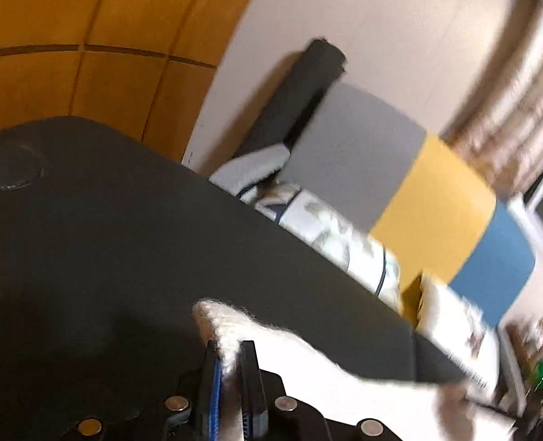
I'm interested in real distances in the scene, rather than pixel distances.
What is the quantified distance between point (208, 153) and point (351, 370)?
132.3 centimetres

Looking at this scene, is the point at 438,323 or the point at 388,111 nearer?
the point at 438,323

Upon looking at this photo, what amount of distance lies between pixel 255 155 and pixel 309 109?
38.7cm

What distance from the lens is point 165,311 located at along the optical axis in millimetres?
241

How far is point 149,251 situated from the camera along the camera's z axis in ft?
0.968

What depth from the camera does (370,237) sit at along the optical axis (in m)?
0.967

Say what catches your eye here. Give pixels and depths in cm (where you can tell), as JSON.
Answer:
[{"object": "sweater", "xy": [236, 323]}, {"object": "table", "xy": [54, 251], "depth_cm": 22.6}]

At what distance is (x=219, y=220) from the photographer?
41.0 centimetres

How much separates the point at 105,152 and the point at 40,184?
0.519 ft

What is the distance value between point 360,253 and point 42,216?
728 mm

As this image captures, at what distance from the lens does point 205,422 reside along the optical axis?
0.060 meters

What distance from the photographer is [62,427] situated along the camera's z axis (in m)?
0.111

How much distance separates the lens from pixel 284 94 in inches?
40.85

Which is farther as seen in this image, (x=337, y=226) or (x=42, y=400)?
(x=337, y=226)

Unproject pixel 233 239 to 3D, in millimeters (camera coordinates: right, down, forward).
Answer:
(-52, 26, 389)

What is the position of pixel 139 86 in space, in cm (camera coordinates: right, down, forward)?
(-43.1, -49.4, 83.2)

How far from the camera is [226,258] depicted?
346mm

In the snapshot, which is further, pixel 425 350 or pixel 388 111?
pixel 388 111
